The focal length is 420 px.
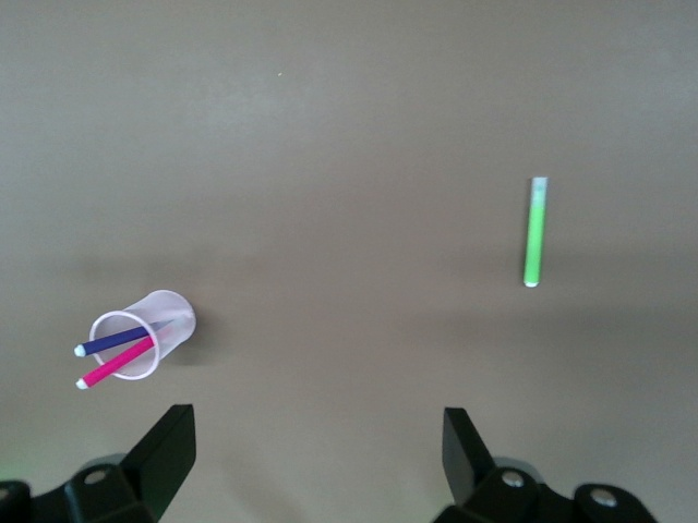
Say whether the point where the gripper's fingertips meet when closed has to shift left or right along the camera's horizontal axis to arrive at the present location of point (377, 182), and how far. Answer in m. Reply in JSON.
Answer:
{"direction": "right", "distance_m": 0.043}

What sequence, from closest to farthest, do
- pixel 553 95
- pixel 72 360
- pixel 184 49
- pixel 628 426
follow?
pixel 553 95 → pixel 184 49 → pixel 628 426 → pixel 72 360

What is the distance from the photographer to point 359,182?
520 mm

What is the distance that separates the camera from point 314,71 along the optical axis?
1.622 feet

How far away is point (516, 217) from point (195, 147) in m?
0.41

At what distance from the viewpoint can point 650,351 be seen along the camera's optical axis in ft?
1.72

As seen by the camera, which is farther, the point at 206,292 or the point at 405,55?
the point at 206,292

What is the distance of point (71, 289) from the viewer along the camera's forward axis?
2.001ft

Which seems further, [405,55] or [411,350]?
[411,350]

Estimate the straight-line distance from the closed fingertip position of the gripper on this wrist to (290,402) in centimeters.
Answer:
47.4

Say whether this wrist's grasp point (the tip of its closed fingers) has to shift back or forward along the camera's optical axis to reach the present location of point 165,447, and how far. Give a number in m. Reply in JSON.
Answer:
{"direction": "back", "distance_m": 0.039}

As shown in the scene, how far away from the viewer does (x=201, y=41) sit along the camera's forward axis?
503 millimetres

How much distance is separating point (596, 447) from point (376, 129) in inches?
20.12

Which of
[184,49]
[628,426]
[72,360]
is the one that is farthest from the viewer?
[72,360]

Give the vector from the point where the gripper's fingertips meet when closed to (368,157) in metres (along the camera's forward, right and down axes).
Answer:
(0.347, 0.031, -0.188)

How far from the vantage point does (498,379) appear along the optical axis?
55.9 cm

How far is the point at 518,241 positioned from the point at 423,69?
0.760 feet

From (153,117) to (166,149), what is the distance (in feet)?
0.14

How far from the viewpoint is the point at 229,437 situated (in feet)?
2.09

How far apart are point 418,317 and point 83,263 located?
47.7 cm

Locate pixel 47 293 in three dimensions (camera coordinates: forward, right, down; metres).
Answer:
(0.617, -0.449, 0.045)

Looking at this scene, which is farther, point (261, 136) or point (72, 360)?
point (72, 360)

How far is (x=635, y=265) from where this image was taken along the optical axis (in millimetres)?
501

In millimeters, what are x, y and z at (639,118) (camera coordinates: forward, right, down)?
(463, 319, -161)

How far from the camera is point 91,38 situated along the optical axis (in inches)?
20.43

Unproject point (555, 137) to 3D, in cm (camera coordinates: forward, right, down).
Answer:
(47.8, 23.3, -14.3)

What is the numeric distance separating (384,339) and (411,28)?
0.38 meters
